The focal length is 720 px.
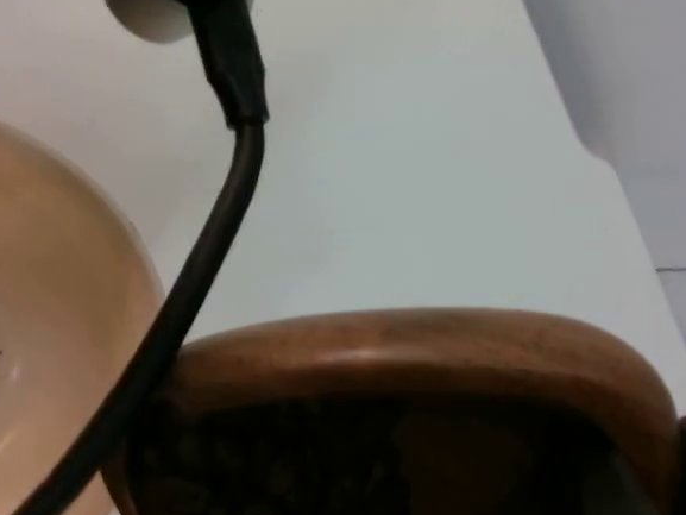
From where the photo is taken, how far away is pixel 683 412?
697mm

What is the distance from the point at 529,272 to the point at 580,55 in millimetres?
181

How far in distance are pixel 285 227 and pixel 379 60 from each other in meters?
0.132

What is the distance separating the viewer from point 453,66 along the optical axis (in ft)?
1.681

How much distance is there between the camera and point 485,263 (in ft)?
1.738

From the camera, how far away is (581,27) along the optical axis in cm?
56.9

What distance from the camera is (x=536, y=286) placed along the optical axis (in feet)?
1.856

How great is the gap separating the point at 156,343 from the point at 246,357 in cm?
1.9

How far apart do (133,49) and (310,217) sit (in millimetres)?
134

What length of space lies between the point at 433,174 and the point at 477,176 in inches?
1.76

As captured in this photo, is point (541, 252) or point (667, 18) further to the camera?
point (541, 252)

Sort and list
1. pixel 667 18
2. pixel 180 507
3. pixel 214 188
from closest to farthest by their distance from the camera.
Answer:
pixel 180 507 < pixel 214 188 < pixel 667 18

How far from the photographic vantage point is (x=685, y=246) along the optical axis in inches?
24.87

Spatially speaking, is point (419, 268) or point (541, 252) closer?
point (419, 268)

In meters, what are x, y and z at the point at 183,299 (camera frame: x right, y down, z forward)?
(-0.028, 0.007, 0.127)

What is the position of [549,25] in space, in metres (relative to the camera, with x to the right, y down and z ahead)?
(0.166, -0.186, 0.587)

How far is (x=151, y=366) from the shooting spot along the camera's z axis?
4.80 inches

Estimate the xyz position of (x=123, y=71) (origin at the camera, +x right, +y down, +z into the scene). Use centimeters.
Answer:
(-11.0, -9.3, 36.8)

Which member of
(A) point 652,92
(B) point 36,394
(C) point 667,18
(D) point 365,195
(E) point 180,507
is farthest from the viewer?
(A) point 652,92

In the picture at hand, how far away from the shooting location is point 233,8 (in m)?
0.135

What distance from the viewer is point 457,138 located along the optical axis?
514mm

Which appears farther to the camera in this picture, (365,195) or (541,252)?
(541,252)

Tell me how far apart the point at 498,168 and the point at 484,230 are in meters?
0.049
